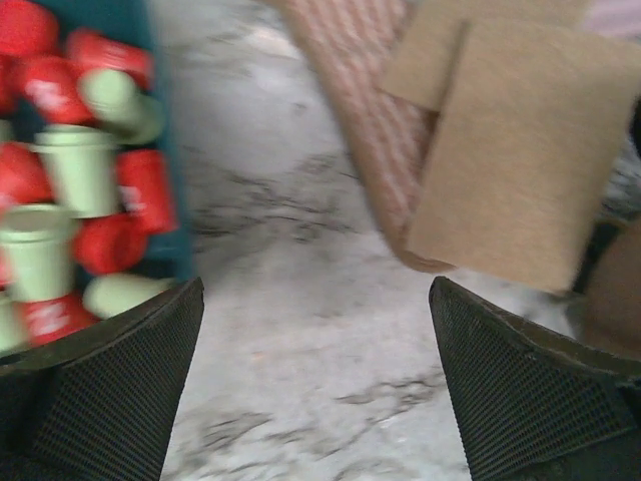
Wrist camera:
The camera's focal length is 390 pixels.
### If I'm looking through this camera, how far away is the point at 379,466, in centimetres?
about 22.2 cm

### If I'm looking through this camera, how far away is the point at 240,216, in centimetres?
about 25.5 cm

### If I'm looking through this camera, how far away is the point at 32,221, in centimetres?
about 19.2 cm

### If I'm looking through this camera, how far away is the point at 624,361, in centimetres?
about 7.5 cm

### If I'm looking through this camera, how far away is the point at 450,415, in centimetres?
about 23.1 cm

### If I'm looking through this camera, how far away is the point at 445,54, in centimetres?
about 25.7 cm

